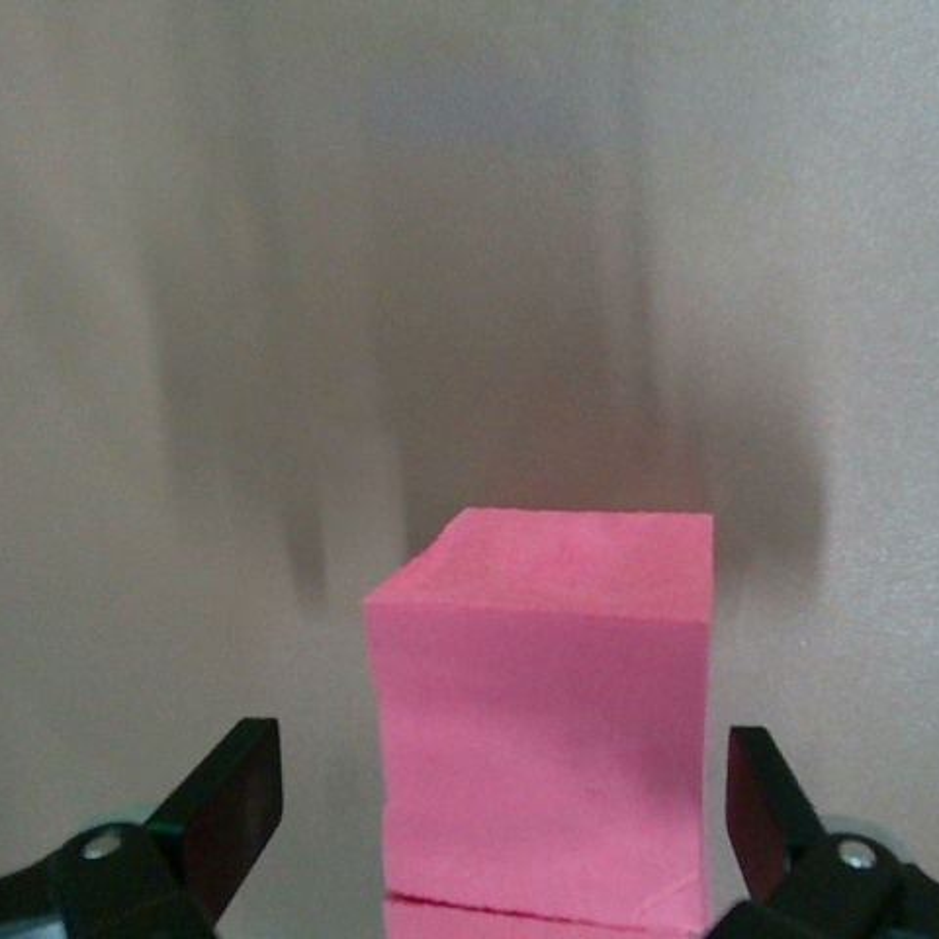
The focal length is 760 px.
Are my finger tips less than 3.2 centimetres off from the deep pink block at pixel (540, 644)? no
